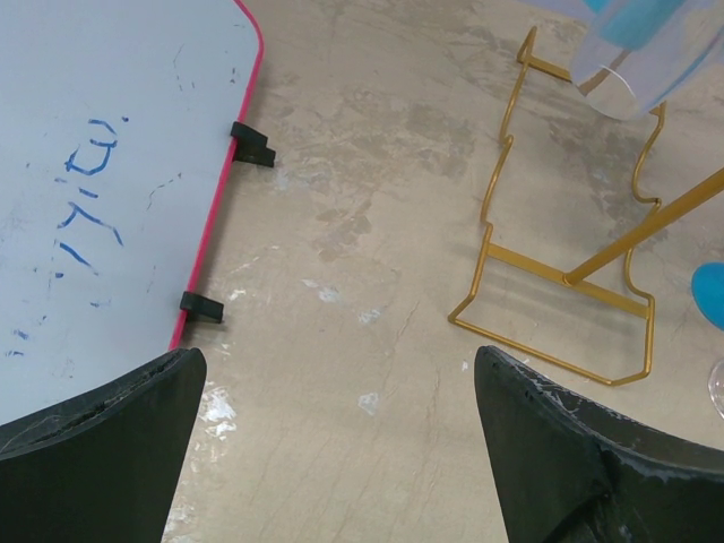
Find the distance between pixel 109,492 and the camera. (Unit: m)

It's 0.093 meters away.

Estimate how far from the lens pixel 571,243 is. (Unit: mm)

Roughly 462 millimeters.

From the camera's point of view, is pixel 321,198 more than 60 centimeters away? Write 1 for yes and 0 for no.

0

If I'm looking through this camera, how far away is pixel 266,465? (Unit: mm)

I'd estimate 339 millimeters.

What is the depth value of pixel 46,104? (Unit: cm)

I'd say 27.6 centimeters.

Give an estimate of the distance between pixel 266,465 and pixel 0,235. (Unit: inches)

The distance is about 8.5 inches.

